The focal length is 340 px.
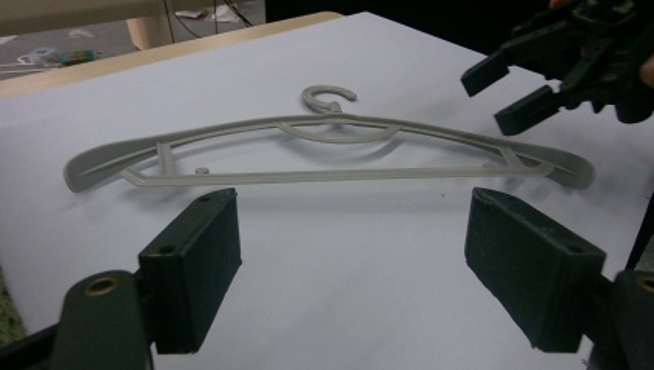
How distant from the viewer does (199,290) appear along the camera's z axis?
0.239 ft

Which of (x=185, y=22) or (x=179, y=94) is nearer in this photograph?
(x=179, y=94)

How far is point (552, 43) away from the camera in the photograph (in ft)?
0.89

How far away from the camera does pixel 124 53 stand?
5.904ft

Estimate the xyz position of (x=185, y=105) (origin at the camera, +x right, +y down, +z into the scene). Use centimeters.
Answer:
(-14.8, -8.3, 35.0)

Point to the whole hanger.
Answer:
(324, 145)

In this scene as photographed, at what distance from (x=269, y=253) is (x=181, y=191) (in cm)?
9.2

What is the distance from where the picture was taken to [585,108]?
0.43m

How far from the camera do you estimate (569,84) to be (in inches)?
9.08

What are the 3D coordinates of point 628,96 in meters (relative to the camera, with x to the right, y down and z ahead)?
(0.232, -0.068, 0.255)

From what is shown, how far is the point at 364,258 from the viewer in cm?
23.2

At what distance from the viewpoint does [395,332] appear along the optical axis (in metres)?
0.20

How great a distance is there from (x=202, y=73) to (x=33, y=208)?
237 millimetres

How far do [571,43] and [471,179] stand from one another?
132mm

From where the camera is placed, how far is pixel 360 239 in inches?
9.61

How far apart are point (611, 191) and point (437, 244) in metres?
0.20

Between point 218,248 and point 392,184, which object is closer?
point 218,248

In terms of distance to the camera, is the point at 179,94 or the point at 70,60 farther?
the point at 70,60
